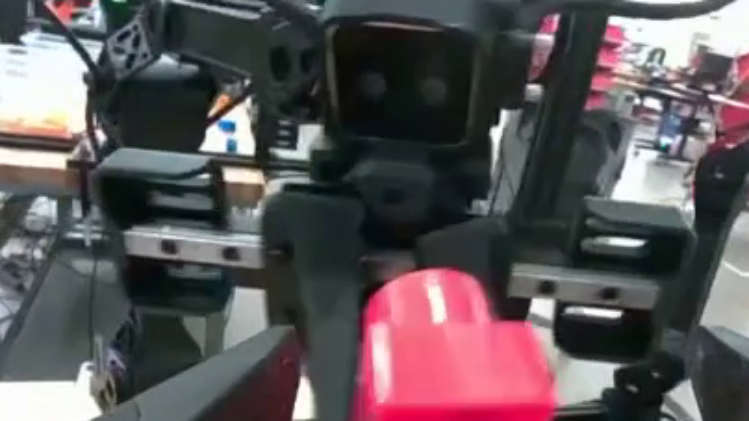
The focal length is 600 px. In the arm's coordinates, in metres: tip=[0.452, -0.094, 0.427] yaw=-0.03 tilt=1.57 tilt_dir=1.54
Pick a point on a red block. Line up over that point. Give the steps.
Red block: pixel (453, 386)
Spot straight below the gripper: (502, 356)
Offset right in the image ≈ -0.009 m
Offset up in the image ≈ -0.008 m
Image right, in the arm's axes = (cos(yaw), sin(yaw)) = (cos(-0.03), sin(-0.03)) = (1.000, -0.030)
Image up, in the arm's axes = (-sin(yaw), cos(yaw)) = (0.030, 1.000)
Move = offset right · image right + offset up · image up = -0.009 · (1.000, -0.030) + (-0.008) · (0.030, 1.000) = (-0.009, -0.008) m
Goal = tip + move = (0.452, -0.094) + (-0.009, -0.008) = (0.443, -0.102) m
Length of the move = √((-0.009)² + (-0.008)²) = 0.012 m
Lined up to begin with (within 0.02 m)? 0.012 < 0.02, so yes
